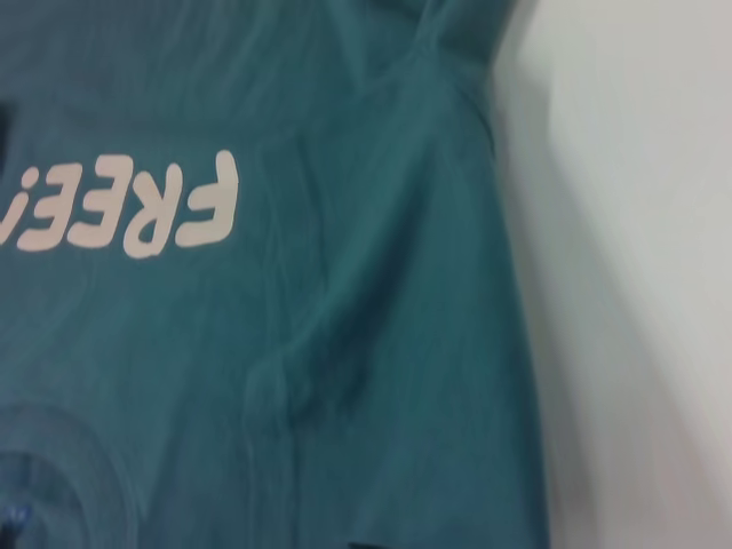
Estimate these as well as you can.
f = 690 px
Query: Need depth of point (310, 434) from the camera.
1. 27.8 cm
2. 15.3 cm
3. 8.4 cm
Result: 1. 27.8 cm
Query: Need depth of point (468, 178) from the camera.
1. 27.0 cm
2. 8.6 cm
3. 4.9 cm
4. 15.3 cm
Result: 1. 27.0 cm
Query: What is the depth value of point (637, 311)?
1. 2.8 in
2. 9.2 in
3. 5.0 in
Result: 2. 9.2 in
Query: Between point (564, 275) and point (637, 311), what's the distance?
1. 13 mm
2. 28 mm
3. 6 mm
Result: 2. 28 mm
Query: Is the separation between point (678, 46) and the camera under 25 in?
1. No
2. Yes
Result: 2. Yes
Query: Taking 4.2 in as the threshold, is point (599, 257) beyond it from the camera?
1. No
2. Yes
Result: 2. Yes
